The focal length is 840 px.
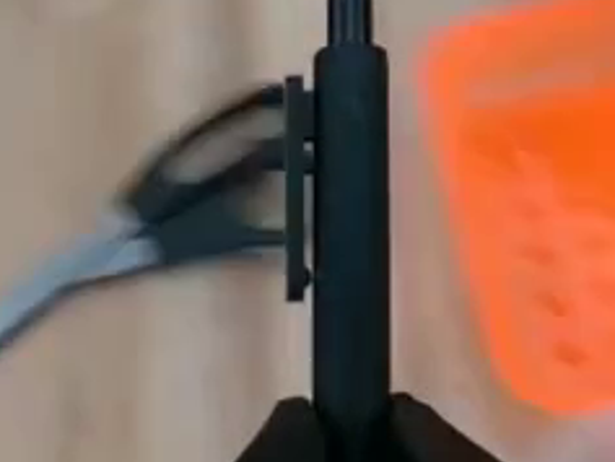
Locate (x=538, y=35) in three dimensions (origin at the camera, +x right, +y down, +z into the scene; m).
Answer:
(0.074, -0.063, 0.279)

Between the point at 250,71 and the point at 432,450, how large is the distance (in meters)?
0.250

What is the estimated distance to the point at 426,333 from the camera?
0.259 meters

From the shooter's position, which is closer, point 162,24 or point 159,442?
point 159,442

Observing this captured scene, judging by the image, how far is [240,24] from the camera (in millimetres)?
334

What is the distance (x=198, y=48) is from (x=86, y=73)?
46mm

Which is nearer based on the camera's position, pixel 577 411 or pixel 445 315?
pixel 577 411

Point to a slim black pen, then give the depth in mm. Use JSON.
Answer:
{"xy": [343, 232], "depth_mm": 103}

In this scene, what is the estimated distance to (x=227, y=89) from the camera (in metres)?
0.319

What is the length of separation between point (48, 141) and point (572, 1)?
0.635 ft

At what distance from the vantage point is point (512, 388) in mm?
238

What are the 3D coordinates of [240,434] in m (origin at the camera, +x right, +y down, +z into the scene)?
(-0.021, 0.062, 0.253)

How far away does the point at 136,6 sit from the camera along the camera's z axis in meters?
0.349

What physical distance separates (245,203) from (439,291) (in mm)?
71

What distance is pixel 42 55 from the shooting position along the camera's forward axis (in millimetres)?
345

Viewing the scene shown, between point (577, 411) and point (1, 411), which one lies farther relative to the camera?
point (1, 411)

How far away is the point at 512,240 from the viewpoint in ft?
0.869

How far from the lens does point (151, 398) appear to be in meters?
0.264
